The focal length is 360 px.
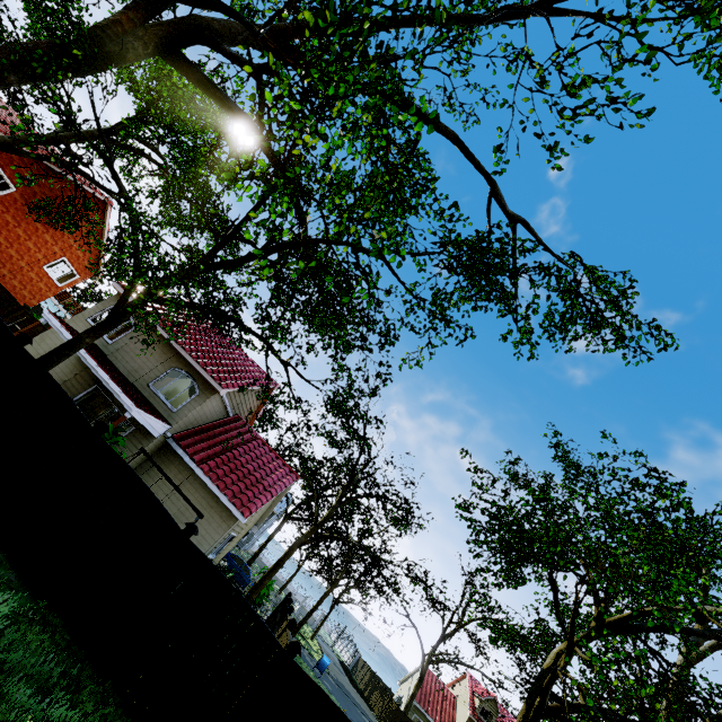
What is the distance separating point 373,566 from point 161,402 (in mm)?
20354

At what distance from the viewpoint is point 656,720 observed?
6.24 meters

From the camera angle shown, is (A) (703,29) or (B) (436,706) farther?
(B) (436,706)

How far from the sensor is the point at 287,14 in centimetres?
676

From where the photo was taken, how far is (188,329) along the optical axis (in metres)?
20.2

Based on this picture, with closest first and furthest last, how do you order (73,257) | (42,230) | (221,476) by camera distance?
(221,476) → (42,230) → (73,257)

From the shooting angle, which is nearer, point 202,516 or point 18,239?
point 202,516

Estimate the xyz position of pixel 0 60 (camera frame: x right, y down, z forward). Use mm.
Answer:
(-7660, -6389, 7672)

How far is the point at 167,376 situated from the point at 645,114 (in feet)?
63.3

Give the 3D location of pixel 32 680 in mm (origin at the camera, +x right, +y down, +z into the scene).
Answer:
(-4451, 4329, 4887)

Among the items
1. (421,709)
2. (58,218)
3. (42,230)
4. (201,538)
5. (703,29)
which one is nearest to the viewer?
(703,29)

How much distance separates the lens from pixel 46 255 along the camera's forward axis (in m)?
23.1

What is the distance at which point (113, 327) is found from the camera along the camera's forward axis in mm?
10742

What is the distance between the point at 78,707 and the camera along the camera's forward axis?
514cm

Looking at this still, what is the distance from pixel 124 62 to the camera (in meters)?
9.29

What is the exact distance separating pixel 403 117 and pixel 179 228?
33.6ft

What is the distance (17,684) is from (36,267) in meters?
26.7

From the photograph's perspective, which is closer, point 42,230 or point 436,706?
point 42,230

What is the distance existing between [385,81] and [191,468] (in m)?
16.6

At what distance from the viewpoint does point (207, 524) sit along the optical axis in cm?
1583

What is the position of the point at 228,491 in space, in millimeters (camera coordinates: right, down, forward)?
(-5961, 5860, 16234)

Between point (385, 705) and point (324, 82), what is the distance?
49.9m

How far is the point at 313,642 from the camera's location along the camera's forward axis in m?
38.6
